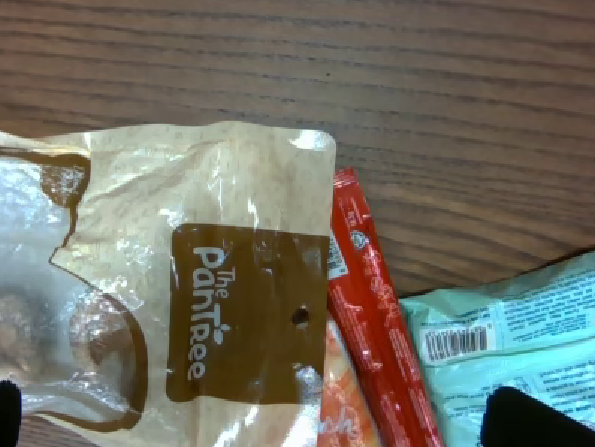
gripper advance to level with the long red snack packet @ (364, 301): 10.0cm.
the long red snack packet lateral offset from the fingertips: Right: 4.5cm.
